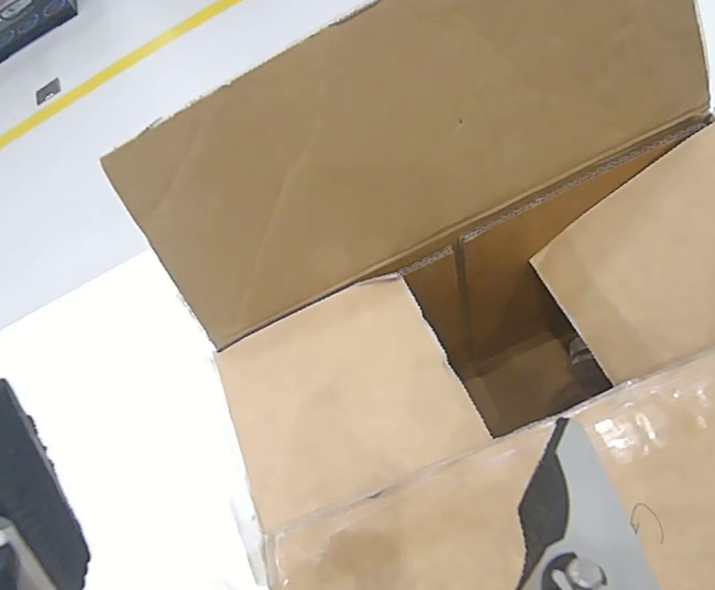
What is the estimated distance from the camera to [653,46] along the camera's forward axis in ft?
1.016

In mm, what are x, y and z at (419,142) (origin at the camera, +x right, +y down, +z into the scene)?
(31, -77, 293)

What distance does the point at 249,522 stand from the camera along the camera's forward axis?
406mm

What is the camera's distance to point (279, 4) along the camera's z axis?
1970 mm

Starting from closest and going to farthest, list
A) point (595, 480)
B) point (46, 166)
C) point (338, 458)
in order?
1. point (595, 480)
2. point (338, 458)
3. point (46, 166)

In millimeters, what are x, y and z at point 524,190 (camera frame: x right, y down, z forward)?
(91, -56, 319)

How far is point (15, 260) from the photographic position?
1.609 m

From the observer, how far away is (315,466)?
253mm

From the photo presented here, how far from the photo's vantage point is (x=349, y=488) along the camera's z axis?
0.243 metres

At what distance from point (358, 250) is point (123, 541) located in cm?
33.8

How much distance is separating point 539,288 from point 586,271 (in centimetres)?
5.6

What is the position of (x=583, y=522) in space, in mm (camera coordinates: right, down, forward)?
(41, 40, 93)

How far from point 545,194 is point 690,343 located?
0.356 ft

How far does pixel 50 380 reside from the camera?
21.22 inches

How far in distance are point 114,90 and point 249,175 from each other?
2004 mm

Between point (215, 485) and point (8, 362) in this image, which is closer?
point (215, 485)

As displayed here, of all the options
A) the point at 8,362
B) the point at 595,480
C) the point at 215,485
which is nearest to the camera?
the point at 595,480

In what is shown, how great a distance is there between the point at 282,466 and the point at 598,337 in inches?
7.25

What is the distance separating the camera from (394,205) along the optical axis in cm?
30.2

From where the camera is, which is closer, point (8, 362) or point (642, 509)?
point (642, 509)

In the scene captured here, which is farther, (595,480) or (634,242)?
(634,242)

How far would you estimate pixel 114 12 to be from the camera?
2277 mm

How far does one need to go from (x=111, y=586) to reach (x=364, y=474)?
312mm
